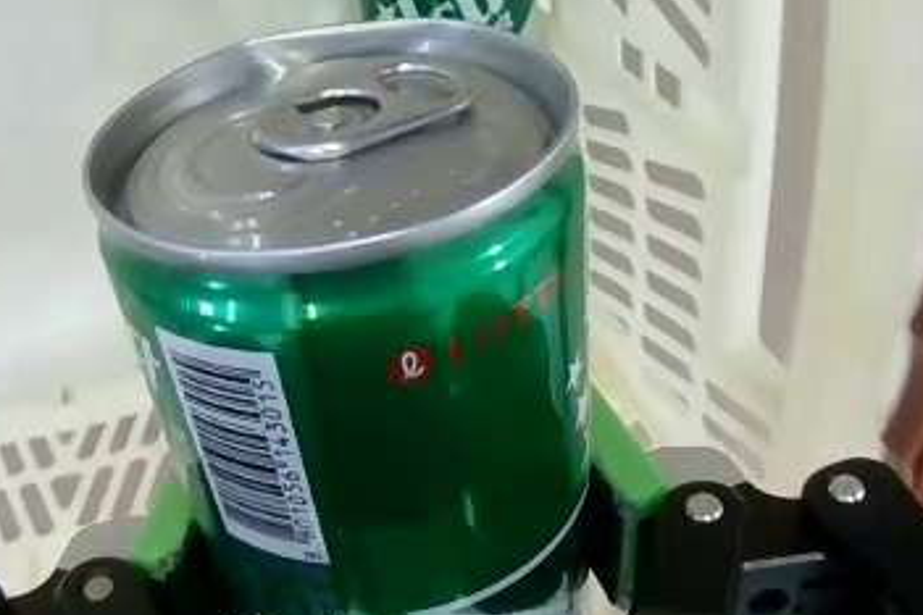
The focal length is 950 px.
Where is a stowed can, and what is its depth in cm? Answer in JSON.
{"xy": [340, 211], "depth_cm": 9.5}
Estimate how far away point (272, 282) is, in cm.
9.0
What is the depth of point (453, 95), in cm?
10.9
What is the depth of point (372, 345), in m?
0.092
